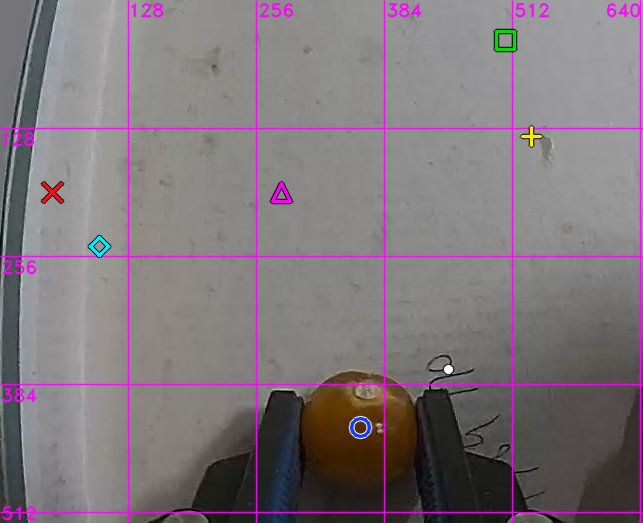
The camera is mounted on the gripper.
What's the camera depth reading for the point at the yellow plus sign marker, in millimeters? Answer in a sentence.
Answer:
The picture puts the point at the yellow plus sign marker at a depth of 137 millimetres.
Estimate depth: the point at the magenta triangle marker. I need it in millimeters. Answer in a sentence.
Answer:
In this image, the depth of the point at the magenta triangle marker is roughly 139 millimetres.
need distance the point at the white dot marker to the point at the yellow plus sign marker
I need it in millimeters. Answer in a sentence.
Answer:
The distance from the point at the white dot marker to the point at the yellow plus sign marker is 58 millimetres.
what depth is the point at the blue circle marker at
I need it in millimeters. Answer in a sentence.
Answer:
Relative to the camera, the point at the blue circle marker sits at a depth of 110 millimetres.
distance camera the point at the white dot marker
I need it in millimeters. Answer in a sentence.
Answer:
The distance from the camera to the point at the white dot marker is 129 millimetres.
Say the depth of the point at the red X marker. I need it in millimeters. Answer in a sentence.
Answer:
By my estimate, the point at the red X marker is 122 millimetres from the camera.
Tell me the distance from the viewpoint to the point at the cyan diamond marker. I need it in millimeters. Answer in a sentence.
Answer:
The estimated depth of the point at the cyan diamond marker from the camera is 138 millimetres.
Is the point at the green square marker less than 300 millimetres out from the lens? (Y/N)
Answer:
Y.
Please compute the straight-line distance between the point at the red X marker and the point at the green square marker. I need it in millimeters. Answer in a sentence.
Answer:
The point at the green square marker lies at a distance from the point at the red X marker of about 112 millimetres.
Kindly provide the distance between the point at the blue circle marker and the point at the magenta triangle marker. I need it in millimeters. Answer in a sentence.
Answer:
The direct distance between the point at the blue circle marker and the point at the magenta triangle marker works out to 57 millimetres.
